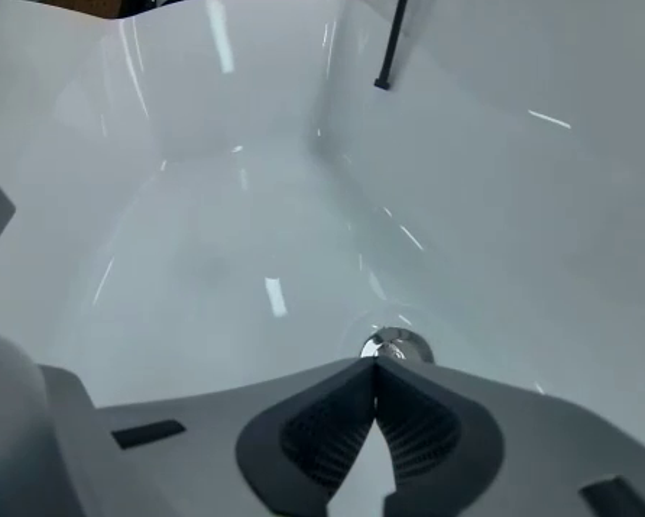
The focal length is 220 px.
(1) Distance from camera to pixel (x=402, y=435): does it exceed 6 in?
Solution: Nope
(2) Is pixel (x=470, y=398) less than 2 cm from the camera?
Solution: Nope
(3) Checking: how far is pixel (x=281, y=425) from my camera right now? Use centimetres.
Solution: 5.8 cm
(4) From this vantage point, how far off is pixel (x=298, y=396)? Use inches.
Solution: 2.8 in
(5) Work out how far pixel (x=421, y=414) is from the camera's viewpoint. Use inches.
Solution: 2.6 in
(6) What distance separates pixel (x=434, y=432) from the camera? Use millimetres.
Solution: 60 mm
